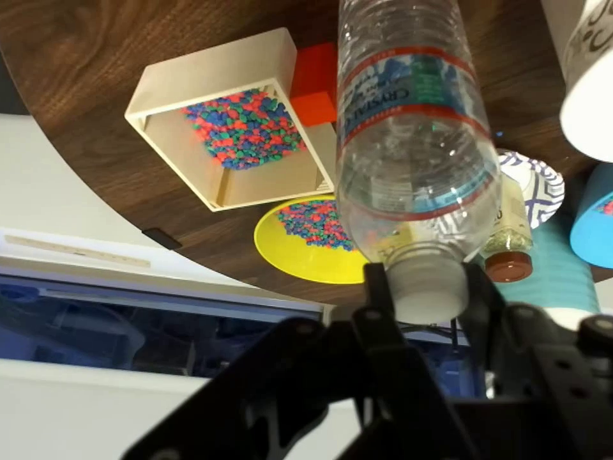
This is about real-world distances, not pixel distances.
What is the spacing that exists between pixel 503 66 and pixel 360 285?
422 millimetres

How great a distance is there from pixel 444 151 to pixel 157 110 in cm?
27.2

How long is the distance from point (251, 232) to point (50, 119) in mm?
250

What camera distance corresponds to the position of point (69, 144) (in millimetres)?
511

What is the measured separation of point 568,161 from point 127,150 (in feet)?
1.49

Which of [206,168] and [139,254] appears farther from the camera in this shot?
[139,254]

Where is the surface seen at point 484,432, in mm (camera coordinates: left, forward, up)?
(-33, 84, -38)

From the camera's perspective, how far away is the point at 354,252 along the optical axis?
23.06 inches

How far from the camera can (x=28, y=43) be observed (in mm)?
413

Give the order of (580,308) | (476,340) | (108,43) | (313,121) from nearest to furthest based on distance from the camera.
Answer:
(476,340)
(313,121)
(108,43)
(580,308)

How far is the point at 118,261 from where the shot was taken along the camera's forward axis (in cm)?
111.1

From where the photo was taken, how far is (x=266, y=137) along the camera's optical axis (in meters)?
0.45

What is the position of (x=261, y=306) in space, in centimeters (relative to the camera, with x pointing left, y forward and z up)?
(11.6, 123.2, -20.1)

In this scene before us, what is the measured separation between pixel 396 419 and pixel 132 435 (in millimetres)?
975

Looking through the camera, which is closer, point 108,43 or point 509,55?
point 509,55

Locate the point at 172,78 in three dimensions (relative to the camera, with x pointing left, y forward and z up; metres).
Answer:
(0.106, 0.384, 0.121)

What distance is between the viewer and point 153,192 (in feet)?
1.85

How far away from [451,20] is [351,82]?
0.193 feet

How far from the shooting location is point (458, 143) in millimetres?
162

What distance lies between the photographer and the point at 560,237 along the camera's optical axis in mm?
493

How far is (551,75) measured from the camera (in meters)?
0.37

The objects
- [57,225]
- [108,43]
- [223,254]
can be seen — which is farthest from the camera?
[57,225]

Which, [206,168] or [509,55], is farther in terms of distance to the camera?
[206,168]
